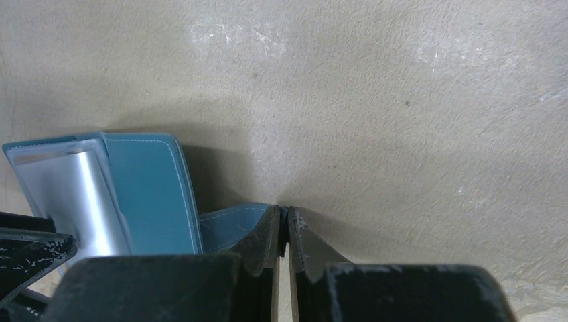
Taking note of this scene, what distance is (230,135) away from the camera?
0.147 meters

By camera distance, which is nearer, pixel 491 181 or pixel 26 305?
pixel 491 181

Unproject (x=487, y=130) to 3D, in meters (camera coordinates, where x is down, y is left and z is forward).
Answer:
(-0.014, -0.081, 0.117)

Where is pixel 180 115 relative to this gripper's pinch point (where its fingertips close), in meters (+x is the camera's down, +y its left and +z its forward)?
(-0.052, 0.055, 0.002)

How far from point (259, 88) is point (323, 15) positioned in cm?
4.2

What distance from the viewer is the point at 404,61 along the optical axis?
11.7cm

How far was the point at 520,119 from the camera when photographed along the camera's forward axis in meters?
0.113

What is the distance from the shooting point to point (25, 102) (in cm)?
17.5

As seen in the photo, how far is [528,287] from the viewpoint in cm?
13.4

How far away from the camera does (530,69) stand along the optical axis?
4.23 inches

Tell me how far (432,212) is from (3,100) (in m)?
0.256

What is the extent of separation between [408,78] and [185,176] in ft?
0.332

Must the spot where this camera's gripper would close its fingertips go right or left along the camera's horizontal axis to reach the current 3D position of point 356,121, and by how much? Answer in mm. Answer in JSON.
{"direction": "right", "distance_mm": 32}

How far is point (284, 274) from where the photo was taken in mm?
90

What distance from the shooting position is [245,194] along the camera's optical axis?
0.512 ft

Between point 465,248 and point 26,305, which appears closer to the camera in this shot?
point 465,248

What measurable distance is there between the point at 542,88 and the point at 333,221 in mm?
101

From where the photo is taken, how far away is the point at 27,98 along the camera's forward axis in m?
0.173

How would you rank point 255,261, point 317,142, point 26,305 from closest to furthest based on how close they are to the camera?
point 255,261
point 317,142
point 26,305

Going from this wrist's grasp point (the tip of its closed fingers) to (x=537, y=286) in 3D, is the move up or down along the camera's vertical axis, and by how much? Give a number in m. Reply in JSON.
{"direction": "down", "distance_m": 0.030}

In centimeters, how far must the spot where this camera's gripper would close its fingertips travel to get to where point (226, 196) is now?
3.6

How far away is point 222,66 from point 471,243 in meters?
0.143

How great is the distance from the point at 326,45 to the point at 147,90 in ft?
0.311

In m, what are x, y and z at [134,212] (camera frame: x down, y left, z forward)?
(0.024, 0.078, 0.146)

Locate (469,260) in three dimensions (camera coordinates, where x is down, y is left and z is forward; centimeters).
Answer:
(4.5, -8.5, 13.7)

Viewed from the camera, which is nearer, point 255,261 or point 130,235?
point 255,261

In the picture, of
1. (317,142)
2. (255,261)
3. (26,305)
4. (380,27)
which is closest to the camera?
(255,261)
